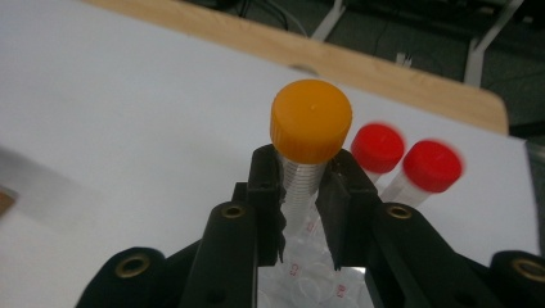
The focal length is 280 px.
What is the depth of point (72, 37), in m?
0.347
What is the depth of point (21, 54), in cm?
32.6
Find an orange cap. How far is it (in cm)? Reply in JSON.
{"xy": [311, 122], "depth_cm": 5.5}
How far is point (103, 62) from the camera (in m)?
0.324
